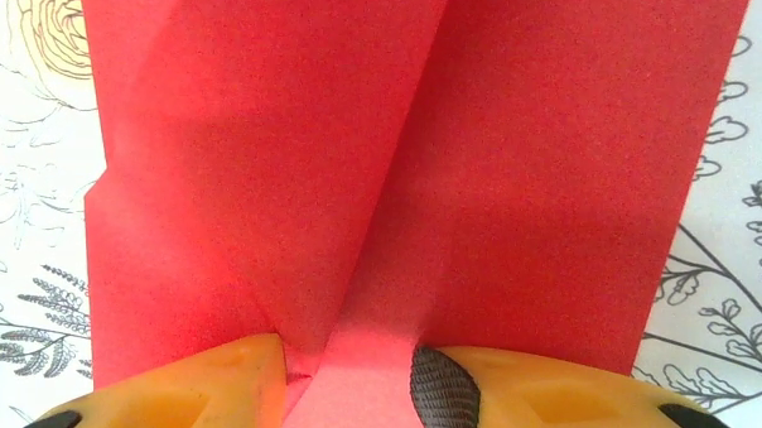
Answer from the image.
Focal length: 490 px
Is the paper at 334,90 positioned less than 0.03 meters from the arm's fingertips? No
